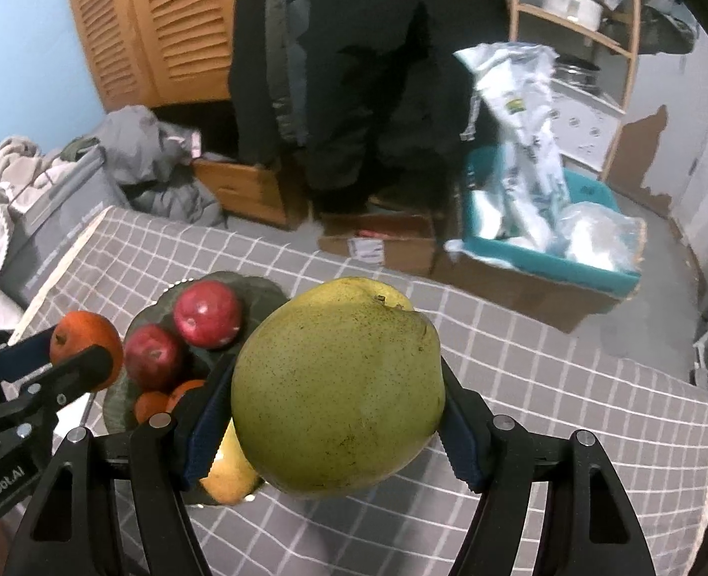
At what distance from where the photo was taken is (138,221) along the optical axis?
41.5 cm

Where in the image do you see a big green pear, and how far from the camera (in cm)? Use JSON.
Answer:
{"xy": [338, 393], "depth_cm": 7.1}

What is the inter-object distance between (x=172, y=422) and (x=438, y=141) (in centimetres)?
55.4

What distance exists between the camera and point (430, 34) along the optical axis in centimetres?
35.5

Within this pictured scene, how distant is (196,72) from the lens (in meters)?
0.55

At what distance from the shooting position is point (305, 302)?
0.09m

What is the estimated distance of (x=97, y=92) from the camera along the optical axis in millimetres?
655

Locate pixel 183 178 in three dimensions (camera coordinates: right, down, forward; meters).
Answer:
(-0.521, -0.337, 0.803)

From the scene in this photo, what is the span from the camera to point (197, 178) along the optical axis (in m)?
0.85

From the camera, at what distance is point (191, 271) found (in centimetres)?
37.4

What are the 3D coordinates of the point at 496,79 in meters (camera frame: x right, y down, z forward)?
(0.206, -0.287, 0.327)

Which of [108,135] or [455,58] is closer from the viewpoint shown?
[455,58]

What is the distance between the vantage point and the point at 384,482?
8.73 inches

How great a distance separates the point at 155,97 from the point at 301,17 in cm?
59.1

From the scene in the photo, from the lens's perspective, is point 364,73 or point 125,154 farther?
point 125,154

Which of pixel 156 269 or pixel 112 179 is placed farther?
pixel 112 179

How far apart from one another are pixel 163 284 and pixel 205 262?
73mm

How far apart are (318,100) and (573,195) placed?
0.56m
